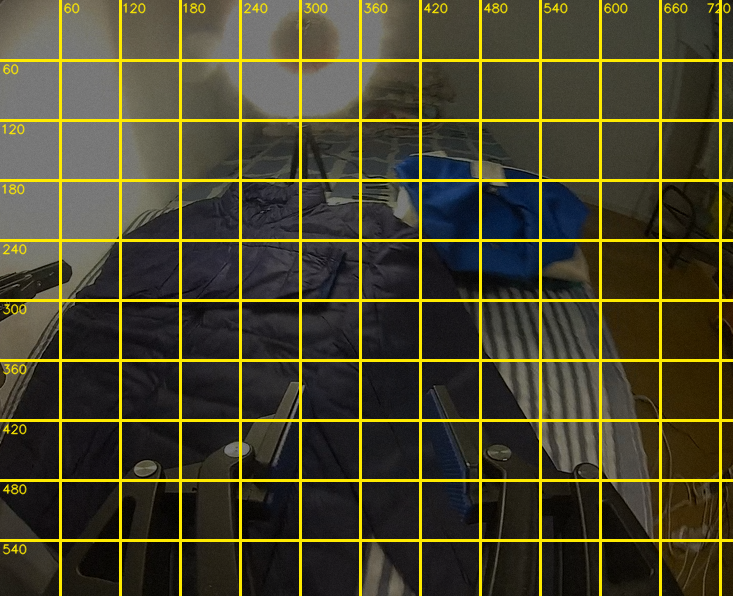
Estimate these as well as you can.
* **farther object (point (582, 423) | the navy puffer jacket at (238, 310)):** the navy puffer jacket at (238, 310)
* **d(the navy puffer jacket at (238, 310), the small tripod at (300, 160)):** 39.0 centimetres
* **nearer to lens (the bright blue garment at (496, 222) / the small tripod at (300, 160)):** the bright blue garment
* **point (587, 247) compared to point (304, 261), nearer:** point (304, 261)
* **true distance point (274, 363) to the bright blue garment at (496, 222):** 34.3 centimetres
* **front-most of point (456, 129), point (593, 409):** point (593, 409)
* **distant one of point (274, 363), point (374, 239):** point (374, 239)
